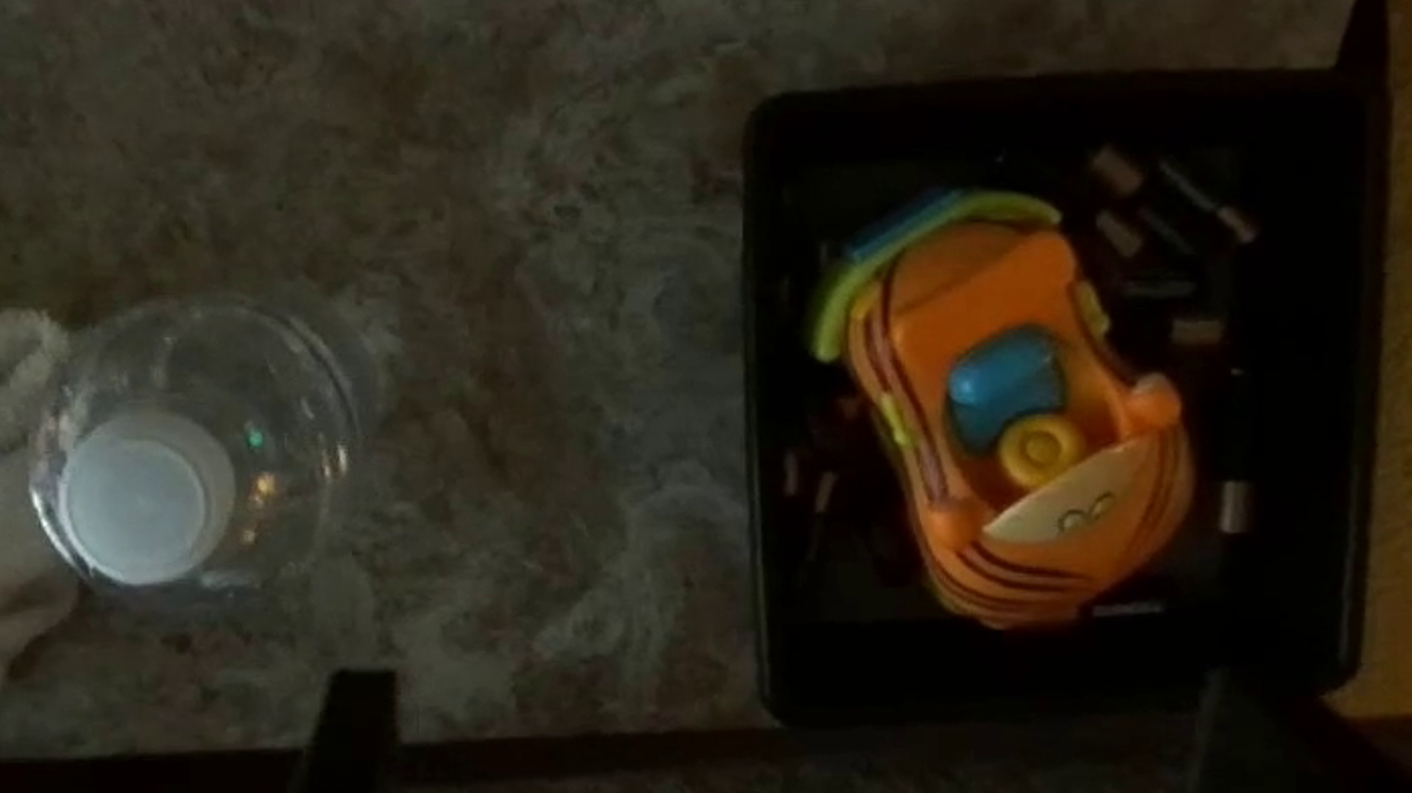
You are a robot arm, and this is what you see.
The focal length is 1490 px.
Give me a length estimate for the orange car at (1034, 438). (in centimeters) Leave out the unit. 11.5
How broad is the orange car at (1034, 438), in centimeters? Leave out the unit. 6.1
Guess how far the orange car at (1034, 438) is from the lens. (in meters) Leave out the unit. 0.389
